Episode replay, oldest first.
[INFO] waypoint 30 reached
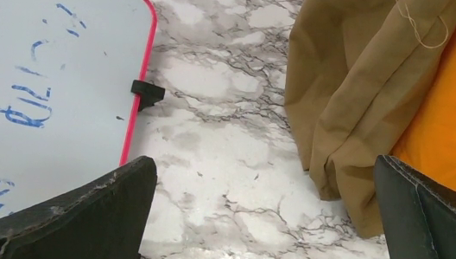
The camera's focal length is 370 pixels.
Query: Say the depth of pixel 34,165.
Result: ~0.302 m
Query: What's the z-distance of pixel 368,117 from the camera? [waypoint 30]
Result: ~0.275 m
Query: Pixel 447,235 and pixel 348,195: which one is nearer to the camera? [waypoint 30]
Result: Pixel 447,235
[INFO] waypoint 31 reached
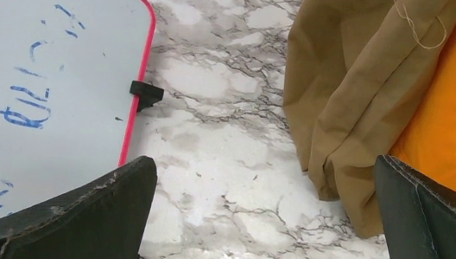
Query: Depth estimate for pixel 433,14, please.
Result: ~0.190 m
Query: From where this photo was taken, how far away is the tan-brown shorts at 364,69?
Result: ~0.242 m
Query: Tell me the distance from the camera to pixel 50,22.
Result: ~0.334 m
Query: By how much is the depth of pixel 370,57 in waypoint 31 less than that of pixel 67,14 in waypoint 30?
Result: 0.113 m
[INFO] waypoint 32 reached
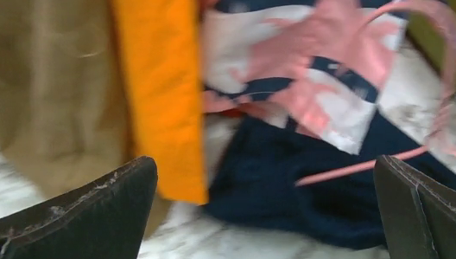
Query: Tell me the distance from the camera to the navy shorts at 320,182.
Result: ~0.382 m
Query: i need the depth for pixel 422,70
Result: ~0.574 m
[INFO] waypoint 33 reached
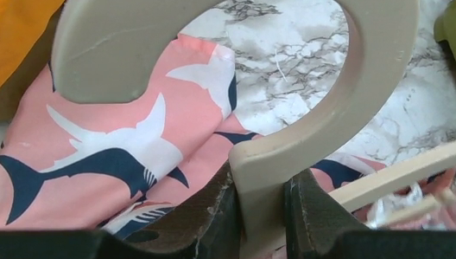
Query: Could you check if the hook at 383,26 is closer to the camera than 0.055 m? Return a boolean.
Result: False
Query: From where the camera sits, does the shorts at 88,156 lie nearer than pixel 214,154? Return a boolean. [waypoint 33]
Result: True
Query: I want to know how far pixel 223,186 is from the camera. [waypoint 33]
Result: ~0.111 m
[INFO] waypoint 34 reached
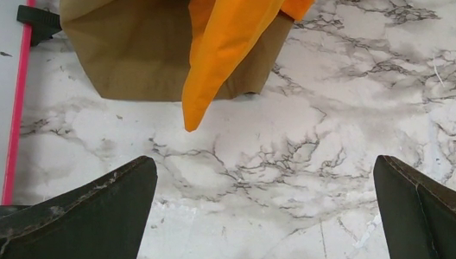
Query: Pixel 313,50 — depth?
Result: ~0.366 m
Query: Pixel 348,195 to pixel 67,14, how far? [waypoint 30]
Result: ~0.290 m
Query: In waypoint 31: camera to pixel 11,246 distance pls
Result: ~0.076 m
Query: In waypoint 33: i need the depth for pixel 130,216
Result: ~0.287 m
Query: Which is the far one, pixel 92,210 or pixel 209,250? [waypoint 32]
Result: Pixel 209,250
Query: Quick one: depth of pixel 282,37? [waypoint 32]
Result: ~0.274 m
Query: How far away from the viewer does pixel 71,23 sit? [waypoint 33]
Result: ~0.073 m
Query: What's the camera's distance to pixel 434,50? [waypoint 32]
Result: ~0.558 m
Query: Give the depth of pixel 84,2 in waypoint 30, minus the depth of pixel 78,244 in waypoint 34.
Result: 0.261 m
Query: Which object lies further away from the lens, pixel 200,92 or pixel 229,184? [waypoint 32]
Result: Pixel 229,184
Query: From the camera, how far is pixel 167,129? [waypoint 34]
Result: ~0.331 m
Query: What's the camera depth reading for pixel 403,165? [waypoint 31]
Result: ~0.121 m
